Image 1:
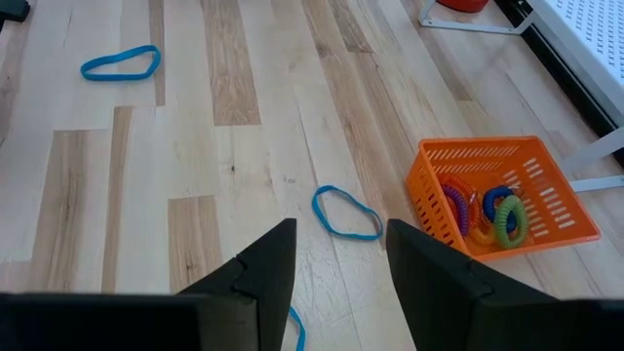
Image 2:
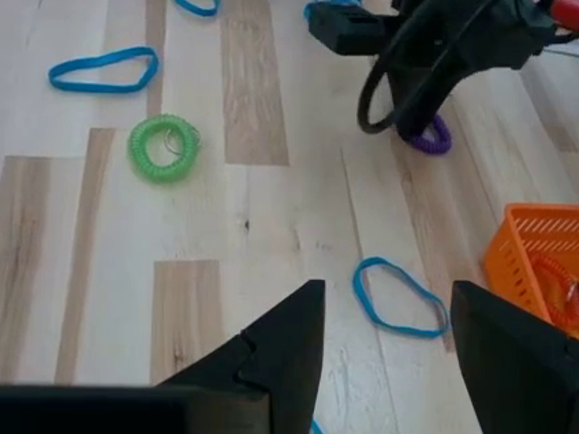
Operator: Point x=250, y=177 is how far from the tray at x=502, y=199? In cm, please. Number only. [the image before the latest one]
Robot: 26.0
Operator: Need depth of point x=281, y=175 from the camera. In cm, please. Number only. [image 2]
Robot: 32.6
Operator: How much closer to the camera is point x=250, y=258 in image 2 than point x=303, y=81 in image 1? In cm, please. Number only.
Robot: 8.1
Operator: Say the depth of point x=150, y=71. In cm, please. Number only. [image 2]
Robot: 35.0
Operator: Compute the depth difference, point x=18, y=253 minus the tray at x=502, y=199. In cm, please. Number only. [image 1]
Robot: -11.3
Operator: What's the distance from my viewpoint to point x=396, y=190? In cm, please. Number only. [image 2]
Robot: 33.8
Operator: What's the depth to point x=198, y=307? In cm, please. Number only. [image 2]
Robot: 26.6
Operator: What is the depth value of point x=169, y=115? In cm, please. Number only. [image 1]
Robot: 30.1
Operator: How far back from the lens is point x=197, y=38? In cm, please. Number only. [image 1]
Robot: 36.1
